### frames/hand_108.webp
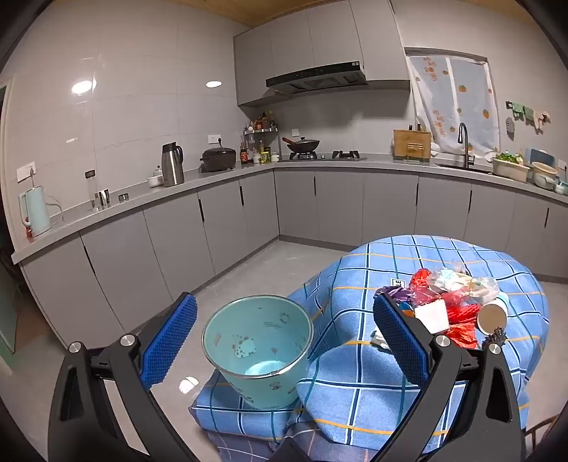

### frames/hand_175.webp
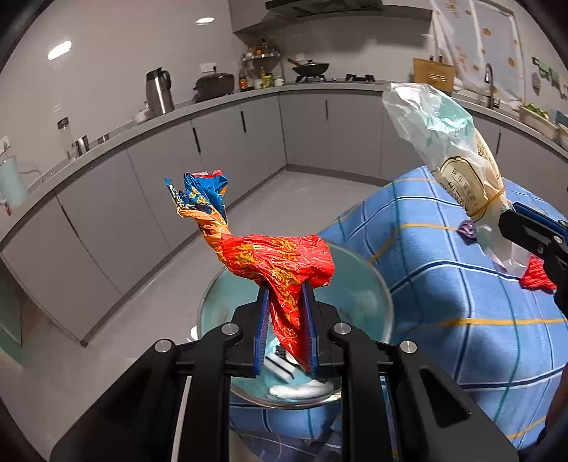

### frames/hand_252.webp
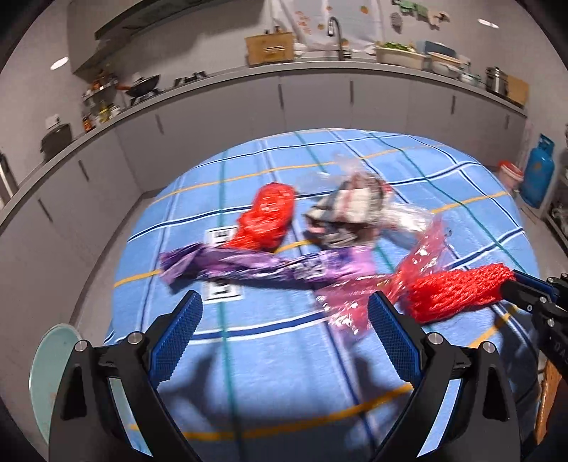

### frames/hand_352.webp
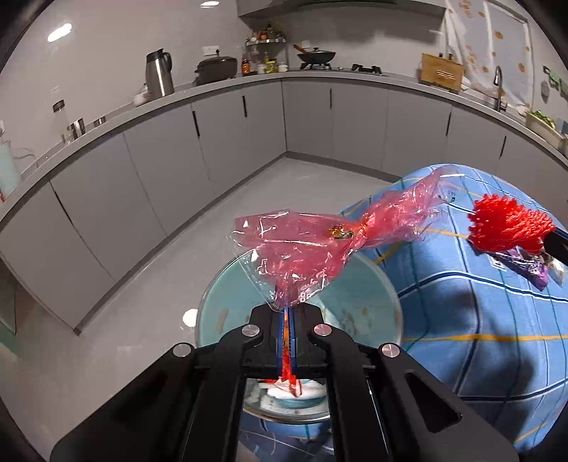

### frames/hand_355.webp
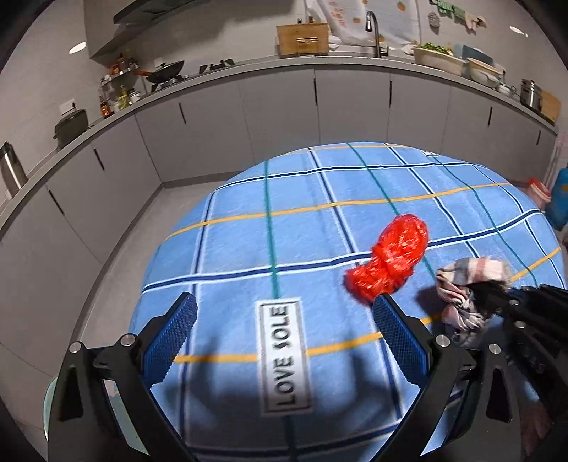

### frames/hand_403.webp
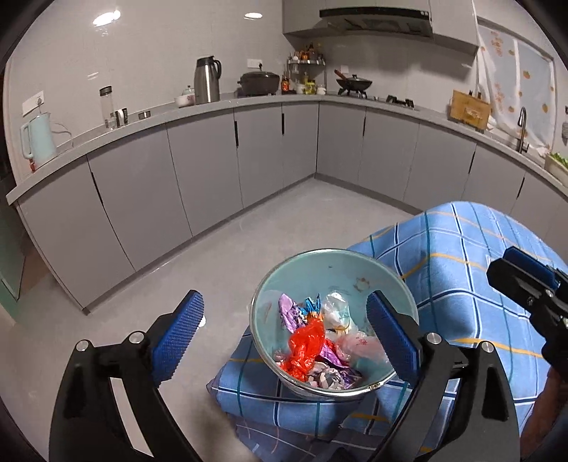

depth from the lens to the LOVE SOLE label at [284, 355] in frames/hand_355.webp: 0.15 m
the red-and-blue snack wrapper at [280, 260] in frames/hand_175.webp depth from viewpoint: 0.12 m
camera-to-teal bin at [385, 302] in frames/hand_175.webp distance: 0.22 m
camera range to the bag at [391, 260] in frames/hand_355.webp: 0.16 m
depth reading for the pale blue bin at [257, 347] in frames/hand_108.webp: 0.53 m
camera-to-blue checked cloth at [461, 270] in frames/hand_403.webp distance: 0.27 m
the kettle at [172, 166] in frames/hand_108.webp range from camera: 1.15 m
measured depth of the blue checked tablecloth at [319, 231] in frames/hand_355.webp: 0.24 m
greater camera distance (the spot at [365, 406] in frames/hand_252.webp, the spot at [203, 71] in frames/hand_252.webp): the spot at [203, 71] in frames/hand_252.webp
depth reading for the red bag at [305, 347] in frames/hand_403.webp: 0.27 m
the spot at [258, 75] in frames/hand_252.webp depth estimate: 1.04 m
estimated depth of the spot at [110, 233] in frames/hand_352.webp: 0.79 m
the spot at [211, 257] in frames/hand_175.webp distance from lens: 1.19 m
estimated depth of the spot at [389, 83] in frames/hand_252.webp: 1.03 m
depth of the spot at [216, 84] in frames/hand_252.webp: 1.05 m
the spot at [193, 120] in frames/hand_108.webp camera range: 1.73 m
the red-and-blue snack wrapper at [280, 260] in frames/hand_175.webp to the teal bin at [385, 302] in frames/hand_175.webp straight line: 0.16 m
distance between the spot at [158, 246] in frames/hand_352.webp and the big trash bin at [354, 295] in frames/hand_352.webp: 1.14 m
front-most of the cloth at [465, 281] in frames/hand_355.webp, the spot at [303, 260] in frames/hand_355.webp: the cloth at [465, 281] in frames/hand_355.webp
